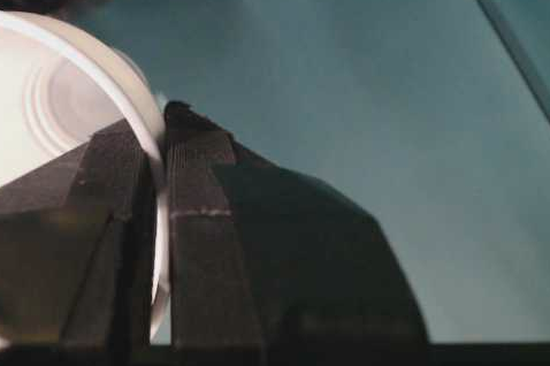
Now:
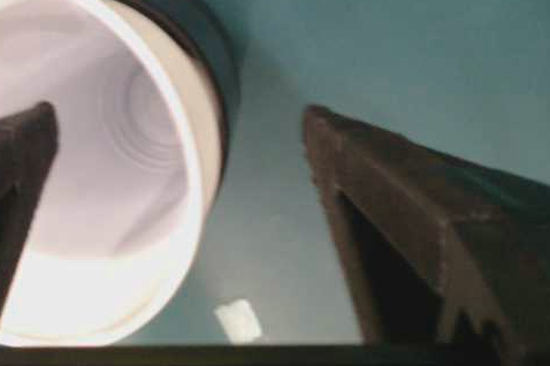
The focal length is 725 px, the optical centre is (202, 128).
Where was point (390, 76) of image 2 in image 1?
out of view
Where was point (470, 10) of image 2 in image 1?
out of view
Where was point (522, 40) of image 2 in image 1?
out of view
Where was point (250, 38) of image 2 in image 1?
out of view
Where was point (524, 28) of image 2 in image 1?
out of view
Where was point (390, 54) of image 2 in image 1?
out of view
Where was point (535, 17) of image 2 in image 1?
out of view
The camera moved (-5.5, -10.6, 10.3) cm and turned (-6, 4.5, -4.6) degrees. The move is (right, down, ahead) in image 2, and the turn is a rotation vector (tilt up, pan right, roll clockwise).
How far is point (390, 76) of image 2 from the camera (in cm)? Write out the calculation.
In image 1: out of view, so can't triangulate
Depth ≈ 21.9 cm
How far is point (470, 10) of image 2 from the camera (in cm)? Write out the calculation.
In image 1: out of view, so can't triangulate
Depth ≈ 21.1 cm
